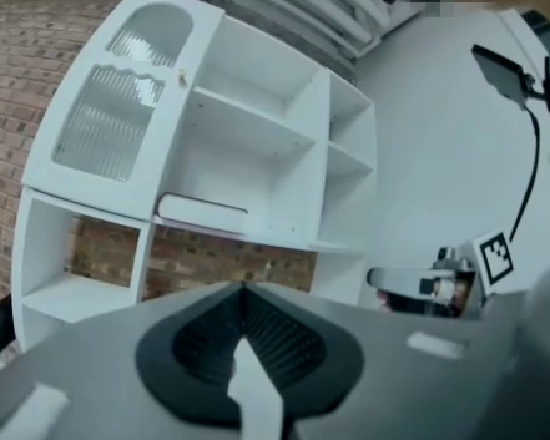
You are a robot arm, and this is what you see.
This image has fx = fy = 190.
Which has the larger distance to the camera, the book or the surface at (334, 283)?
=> The surface at (334, 283).
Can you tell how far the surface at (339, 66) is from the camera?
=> 1109 millimetres.
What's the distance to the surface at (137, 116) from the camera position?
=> 283 millimetres.
